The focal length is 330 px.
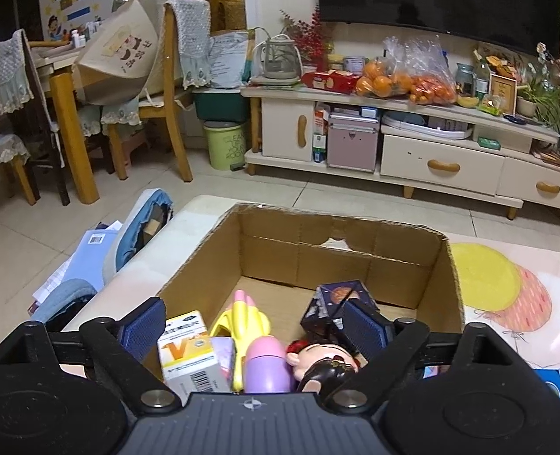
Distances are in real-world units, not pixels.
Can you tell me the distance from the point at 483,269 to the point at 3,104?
1.552 m

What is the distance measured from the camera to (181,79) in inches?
51.81

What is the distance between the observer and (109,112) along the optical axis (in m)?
1.308

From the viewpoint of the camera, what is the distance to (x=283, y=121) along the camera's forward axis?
1.390m

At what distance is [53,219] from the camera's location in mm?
1273

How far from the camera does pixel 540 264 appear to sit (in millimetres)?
409

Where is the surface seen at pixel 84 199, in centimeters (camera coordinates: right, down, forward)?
(-86.7, -12.9, 131.4)

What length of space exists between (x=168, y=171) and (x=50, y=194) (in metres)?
0.666

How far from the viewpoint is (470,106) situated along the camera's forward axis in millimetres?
1186

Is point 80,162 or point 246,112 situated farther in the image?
point 246,112

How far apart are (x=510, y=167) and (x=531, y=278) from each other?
1.041 meters

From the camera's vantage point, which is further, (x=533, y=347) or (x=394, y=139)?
(x=394, y=139)

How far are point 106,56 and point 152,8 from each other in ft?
0.866

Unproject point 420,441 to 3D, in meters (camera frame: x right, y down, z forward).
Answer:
(0.027, 0.039, 0.049)

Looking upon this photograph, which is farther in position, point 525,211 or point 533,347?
point 525,211

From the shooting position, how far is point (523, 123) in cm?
110.4

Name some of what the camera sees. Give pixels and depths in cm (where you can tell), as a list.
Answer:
- open cardboard box [442, 279]
- purple bottle [268, 363]
- floor [31, 255]: 107.1 cm
- TV cabinet [429, 155]: 125.4 cm
- patterned tablecloth [539, 297]: 35.4 cm
- doll [325, 363]

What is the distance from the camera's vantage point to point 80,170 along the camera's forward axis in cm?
123.3
